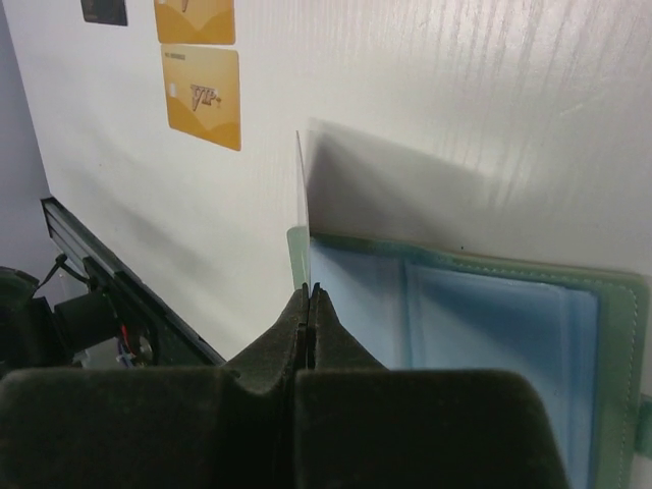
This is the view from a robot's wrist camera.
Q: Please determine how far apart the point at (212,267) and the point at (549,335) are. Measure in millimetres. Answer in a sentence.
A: The real-world distance between the point at (212,267) and the point at (549,335) is approximately 231 millimetres.
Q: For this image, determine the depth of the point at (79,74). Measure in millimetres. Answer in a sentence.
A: In camera coordinates, the point at (79,74) has a depth of 376 millimetres.
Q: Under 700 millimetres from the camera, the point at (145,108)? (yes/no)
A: yes
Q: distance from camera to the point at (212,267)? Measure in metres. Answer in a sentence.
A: The estimated depth of the point at (212,267) from the camera is 0.298 metres.
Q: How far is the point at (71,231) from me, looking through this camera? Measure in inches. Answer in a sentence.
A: The z-distance from the camera to the point at (71,231) is 22.2 inches.
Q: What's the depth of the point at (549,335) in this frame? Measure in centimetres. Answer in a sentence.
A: The point at (549,335) is at a depth of 13.3 centimetres.
